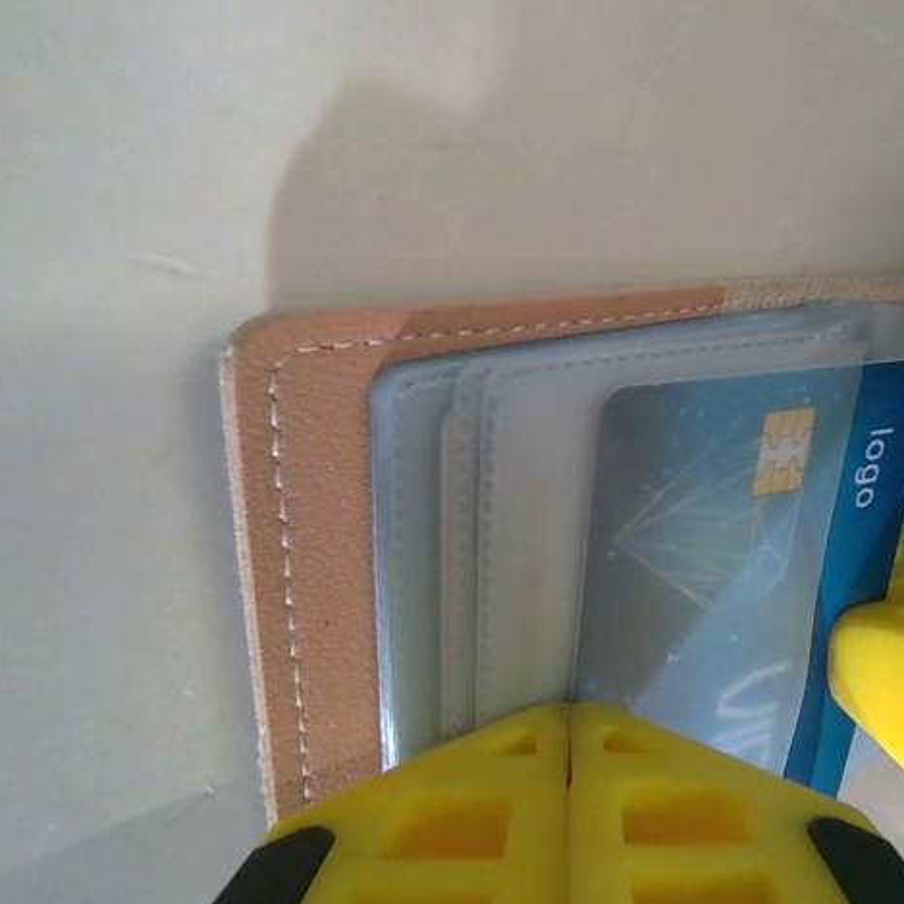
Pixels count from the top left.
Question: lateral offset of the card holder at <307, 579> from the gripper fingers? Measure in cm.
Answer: left by 2.4

